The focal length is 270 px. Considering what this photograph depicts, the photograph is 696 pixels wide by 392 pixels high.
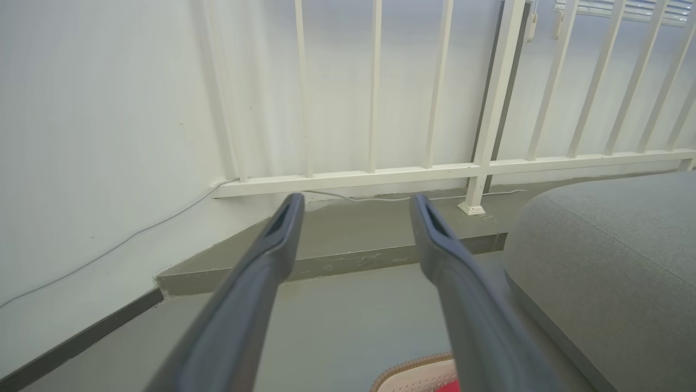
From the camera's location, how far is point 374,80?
27.35 inches

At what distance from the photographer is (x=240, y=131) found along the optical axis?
2.376 ft

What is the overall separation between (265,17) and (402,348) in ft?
2.986

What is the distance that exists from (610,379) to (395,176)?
61.4cm

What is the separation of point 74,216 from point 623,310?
0.974 metres

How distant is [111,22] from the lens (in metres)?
0.469

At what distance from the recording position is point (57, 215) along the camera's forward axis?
1.552 ft

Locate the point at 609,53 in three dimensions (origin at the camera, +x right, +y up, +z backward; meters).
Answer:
(0.815, 0.417, -0.777)

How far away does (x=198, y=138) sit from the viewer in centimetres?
66.5

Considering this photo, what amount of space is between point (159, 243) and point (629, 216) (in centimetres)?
98.2

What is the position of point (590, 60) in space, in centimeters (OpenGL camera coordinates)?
(81.6, 42.7, -84.8)

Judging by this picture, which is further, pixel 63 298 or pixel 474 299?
pixel 63 298

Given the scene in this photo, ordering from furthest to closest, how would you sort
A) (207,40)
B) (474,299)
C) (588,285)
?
(207,40), (588,285), (474,299)

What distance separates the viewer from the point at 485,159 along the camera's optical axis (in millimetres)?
860

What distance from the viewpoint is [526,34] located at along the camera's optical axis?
0.799 meters

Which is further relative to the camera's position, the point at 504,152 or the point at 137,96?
the point at 504,152

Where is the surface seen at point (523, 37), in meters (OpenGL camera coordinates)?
(0.540, 0.456, -0.786)

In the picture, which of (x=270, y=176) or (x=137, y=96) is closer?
(x=137, y=96)

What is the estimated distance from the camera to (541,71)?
90.9 centimetres

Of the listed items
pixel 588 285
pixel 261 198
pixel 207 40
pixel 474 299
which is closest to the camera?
pixel 474 299

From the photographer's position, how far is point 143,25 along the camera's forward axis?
1.682 ft

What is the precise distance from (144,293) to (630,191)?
3.625 ft

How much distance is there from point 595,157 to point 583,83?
0.272m
